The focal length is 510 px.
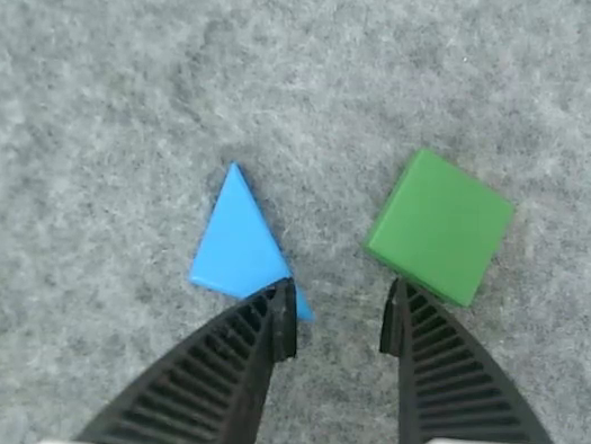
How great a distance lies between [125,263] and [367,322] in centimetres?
7.0

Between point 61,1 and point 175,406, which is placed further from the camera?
point 61,1

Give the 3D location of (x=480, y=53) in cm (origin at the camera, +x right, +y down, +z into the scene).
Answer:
(6.3, -5.7, 16.9)

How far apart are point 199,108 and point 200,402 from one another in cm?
8.7

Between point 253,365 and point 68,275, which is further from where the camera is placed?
point 68,275

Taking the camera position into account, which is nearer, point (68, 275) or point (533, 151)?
point (68, 275)

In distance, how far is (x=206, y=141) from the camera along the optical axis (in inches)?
5.83

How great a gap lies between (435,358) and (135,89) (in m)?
0.108

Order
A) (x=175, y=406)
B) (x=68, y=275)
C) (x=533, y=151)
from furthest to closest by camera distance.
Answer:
(x=533, y=151) > (x=68, y=275) > (x=175, y=406)

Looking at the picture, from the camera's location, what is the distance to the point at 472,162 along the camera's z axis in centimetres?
16.3

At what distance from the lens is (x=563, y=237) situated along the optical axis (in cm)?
16.6

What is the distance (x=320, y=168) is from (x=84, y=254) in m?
0.069

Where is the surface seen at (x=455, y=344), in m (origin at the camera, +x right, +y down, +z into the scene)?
(0.033, 0.026, 0.105)

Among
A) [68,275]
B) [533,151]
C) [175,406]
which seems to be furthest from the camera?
[533,151]

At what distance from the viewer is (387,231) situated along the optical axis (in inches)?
5.70

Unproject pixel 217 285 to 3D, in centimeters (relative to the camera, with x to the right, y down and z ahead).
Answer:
(-2.1, 1.7, 13.7)

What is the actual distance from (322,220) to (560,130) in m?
0.091

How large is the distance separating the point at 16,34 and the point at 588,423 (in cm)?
20.6

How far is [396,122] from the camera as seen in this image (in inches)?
6.29

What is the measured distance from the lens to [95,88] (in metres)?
0.144

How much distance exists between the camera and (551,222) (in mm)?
166

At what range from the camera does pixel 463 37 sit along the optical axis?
0.552 ft

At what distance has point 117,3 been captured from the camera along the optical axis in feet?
0.486
